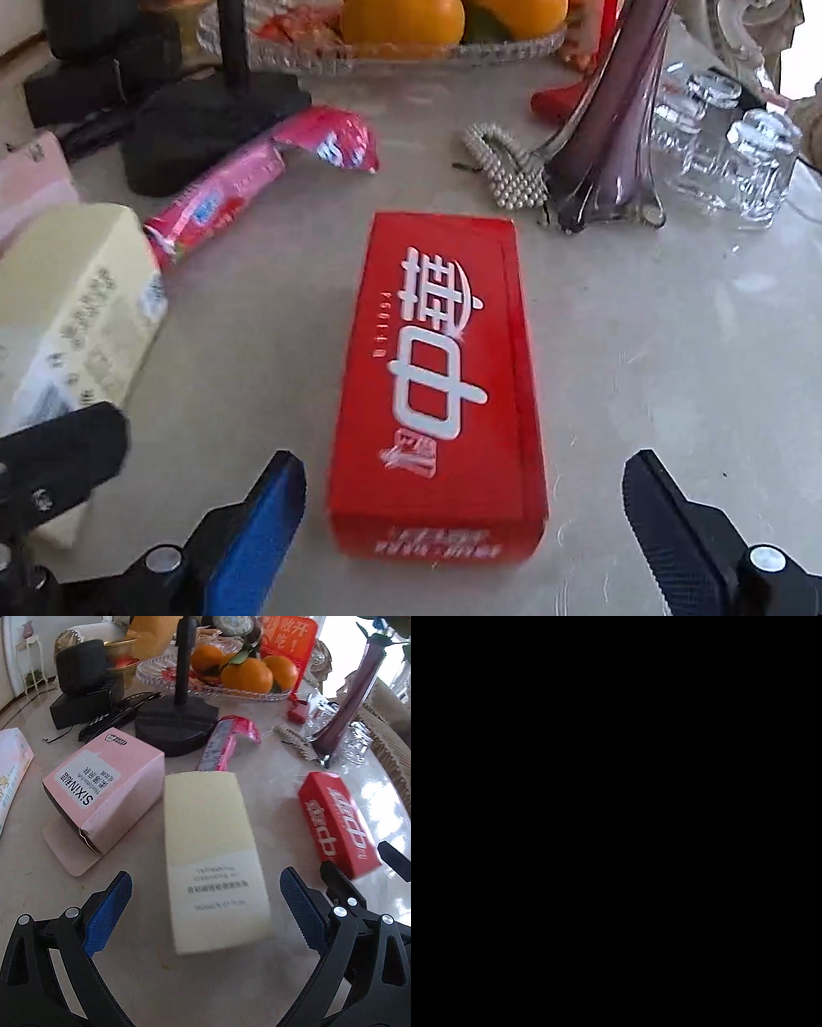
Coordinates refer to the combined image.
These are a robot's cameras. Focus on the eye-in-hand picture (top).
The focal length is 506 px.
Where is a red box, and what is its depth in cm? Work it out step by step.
Pixel: (439, 385)
Endpoints: (343, 385), (534, 388)
Span in pixels = sqrt((534 - 343)^2 + (388 - 385)^2) = 191 px
Actual span ≈ 4.4 cm
Depth = focal length * actual span / span in pixels = 506 * 4.4 / 191 = 11.7 cm
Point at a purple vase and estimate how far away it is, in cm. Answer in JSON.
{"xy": [632, 31], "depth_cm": 17.2}
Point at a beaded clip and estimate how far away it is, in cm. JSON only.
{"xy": [509, 171], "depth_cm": 22.9}
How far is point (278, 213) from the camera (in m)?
0.20
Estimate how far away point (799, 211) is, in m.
0.27
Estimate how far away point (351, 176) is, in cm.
22.7
